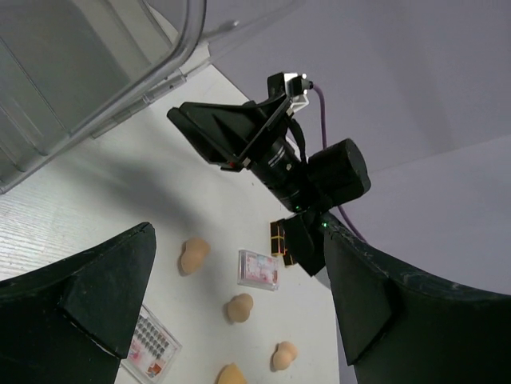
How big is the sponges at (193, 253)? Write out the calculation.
Actual size ≈ 5.6 cm
Edge pixels: (184, 271), (202, 238)
Size in pixels = sqrt((202 - 184)^2 + (271 - 238)^2) = 38 px
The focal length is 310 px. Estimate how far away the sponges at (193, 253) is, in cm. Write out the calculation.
Distance from the camera = focal length * actual size / size in pixels = 310 * 5.6 / 38 = 45.7 cm
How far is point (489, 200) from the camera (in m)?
0.78
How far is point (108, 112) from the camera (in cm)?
20.0
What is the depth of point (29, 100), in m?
0.23
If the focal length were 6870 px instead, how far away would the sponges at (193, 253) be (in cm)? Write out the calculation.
Distance from the camera = focal length * actual size / size in pixels = 6870 * 5.6 / 38 = 1012.4 cm
